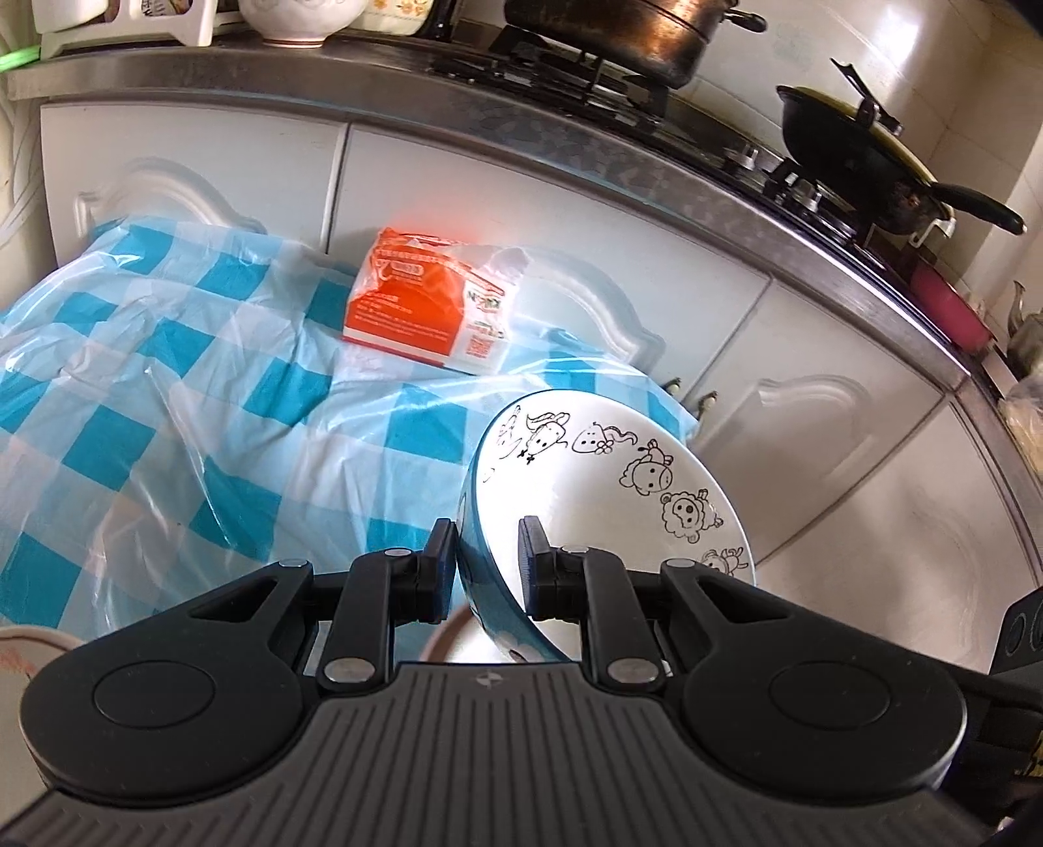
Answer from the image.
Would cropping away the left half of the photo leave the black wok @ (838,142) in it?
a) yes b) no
a) yes
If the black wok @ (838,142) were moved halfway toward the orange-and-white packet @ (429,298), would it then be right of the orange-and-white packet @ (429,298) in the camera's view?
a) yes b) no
a) yes
